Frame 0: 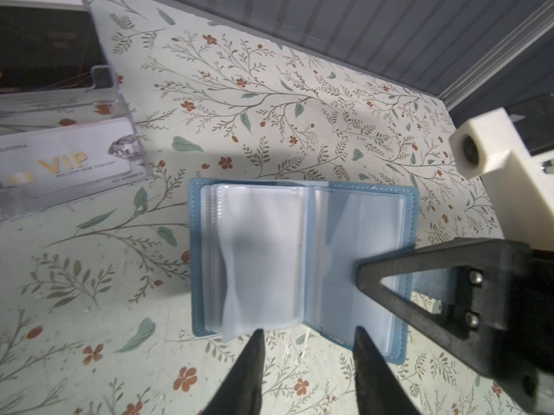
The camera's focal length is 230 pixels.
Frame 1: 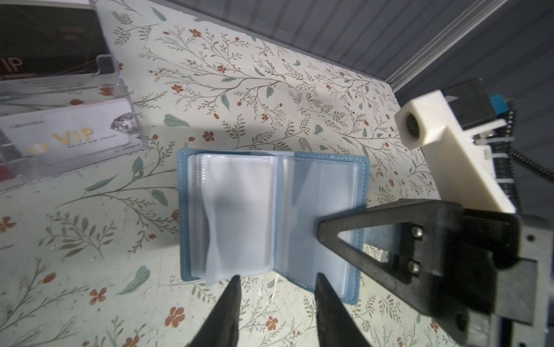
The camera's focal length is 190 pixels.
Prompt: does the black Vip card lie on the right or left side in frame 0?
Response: left

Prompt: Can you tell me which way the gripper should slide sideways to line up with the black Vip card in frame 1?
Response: left

